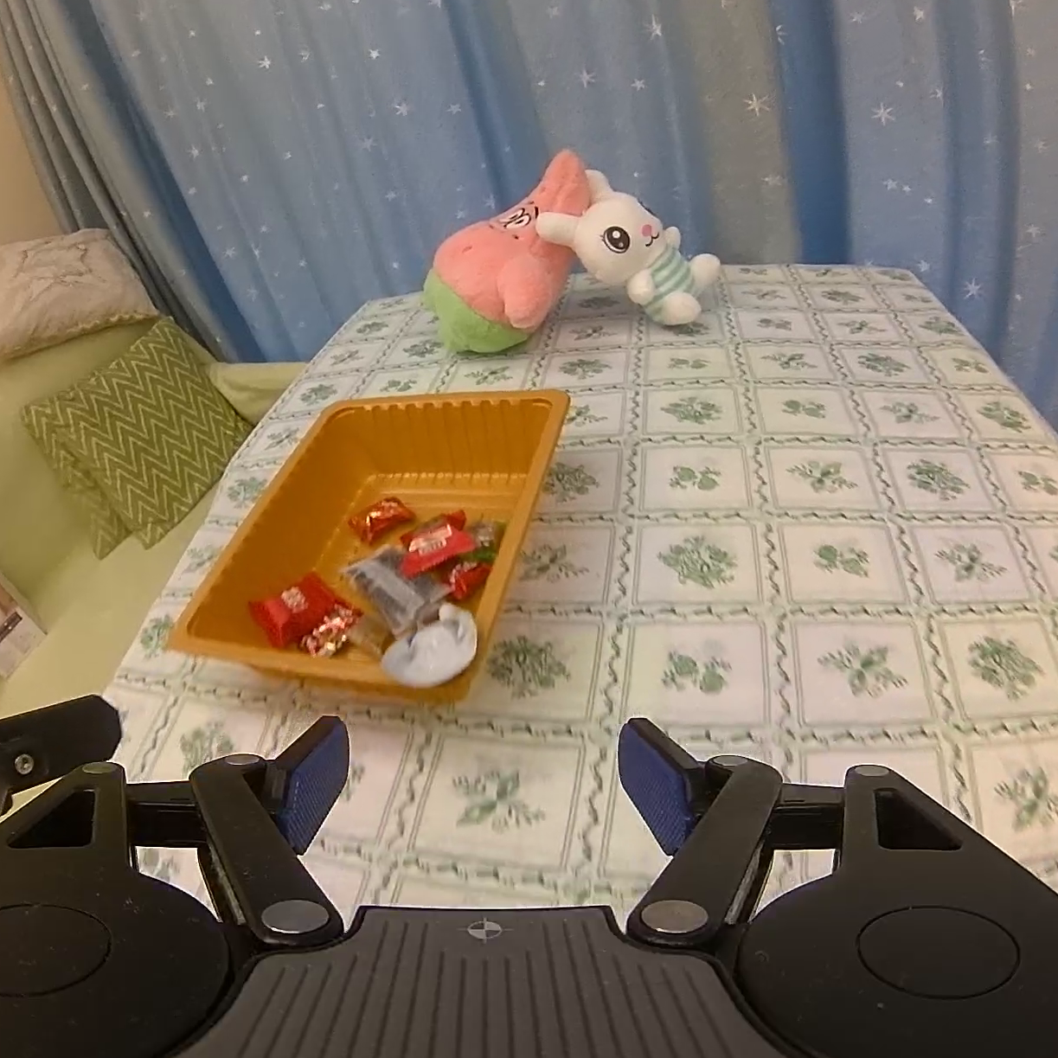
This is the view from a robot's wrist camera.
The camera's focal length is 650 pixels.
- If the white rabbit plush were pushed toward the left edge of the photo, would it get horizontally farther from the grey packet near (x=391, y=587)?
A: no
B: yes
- A
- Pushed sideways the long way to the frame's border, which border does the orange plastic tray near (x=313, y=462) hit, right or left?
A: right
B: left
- A
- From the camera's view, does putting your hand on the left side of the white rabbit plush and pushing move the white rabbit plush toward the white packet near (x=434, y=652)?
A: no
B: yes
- A
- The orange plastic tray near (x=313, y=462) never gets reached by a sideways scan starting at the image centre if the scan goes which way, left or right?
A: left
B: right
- B
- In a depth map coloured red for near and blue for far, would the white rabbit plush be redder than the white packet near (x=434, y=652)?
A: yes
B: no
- B
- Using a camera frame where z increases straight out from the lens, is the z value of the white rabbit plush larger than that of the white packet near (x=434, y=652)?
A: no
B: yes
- B
